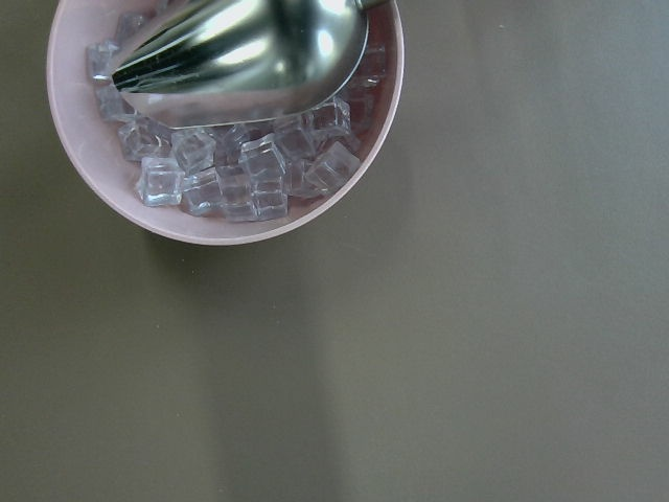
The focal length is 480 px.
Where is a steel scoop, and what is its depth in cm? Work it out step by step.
Pixel: (212, 62)
Opposite edges: (115, 63), (358, 63)
Size in the image = 358 - 115 = 243 px
Actual size ≈ 14.6 cm
Depth = focal length × actual size / size in the image = 480 × 14.6 / 243 = 28.8 cm
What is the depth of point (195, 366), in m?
0.367
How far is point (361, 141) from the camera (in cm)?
30.8
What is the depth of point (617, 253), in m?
0.346
